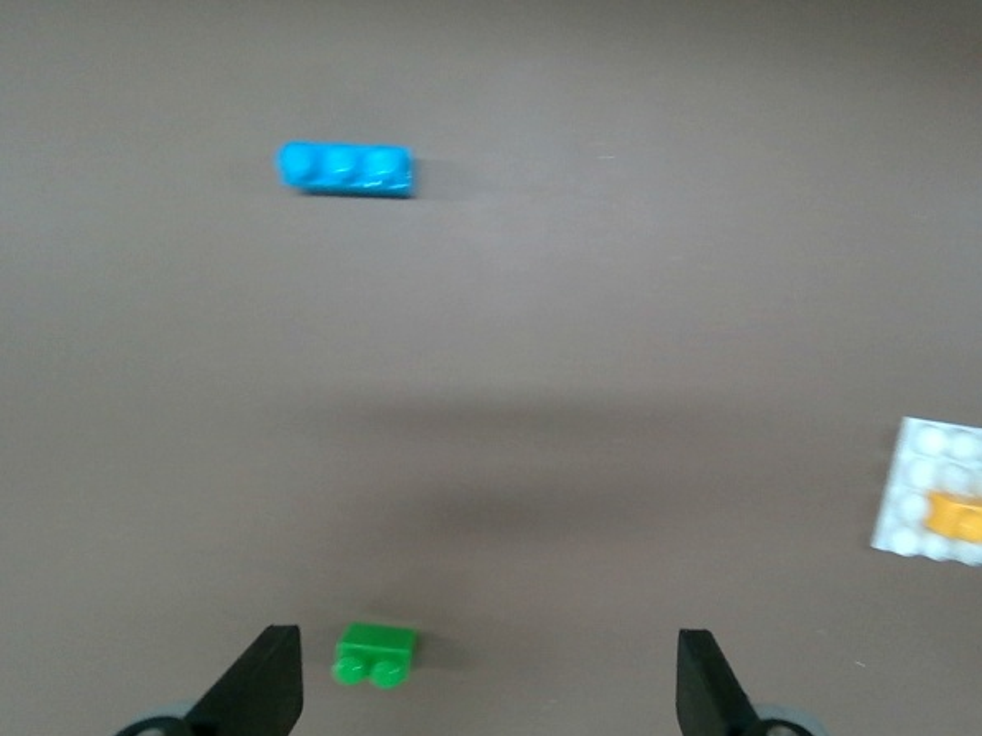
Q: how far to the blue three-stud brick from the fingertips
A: around 0.434 m
